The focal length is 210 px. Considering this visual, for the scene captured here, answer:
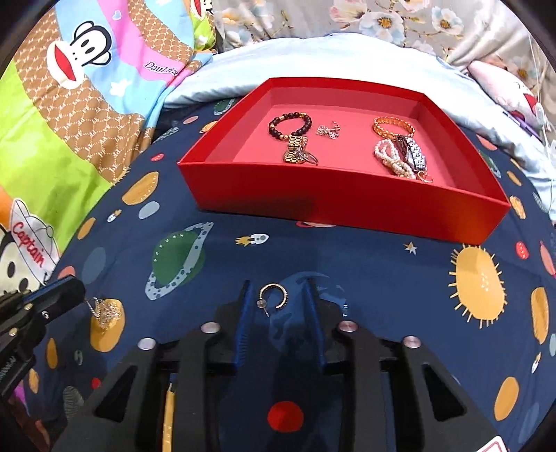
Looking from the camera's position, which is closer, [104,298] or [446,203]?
[446,203]

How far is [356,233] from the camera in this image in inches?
5.54

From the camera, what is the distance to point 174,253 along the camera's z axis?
0.150 m

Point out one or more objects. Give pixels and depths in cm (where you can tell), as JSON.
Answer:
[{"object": "red tray", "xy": [347, 202], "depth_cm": 12.5}, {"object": "hoop earring", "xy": [274, 295]}, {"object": "flower earring", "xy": [103, 310], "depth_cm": 12.5}, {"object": "planet-print bedspread", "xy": [347, 271], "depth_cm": 12.7}]

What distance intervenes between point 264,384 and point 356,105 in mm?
344

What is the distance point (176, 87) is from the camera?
37.8 cm

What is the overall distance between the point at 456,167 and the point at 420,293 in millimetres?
148

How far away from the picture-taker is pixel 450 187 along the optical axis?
94mm

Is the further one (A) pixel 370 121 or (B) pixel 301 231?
(A) pixel 370 121

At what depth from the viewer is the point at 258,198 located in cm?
14.3

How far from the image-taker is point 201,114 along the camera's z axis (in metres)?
0.334

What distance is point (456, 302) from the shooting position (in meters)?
0.101

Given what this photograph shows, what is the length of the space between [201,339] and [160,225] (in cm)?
13.6

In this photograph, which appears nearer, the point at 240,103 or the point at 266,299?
the point at 266,299

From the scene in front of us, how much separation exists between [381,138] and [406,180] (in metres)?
0.153

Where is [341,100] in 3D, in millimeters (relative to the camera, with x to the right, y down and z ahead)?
(93, -199, 266)

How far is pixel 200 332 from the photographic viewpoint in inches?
2.89

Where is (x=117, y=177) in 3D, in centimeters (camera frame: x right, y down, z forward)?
(-28.3, -10.0, 28.9)
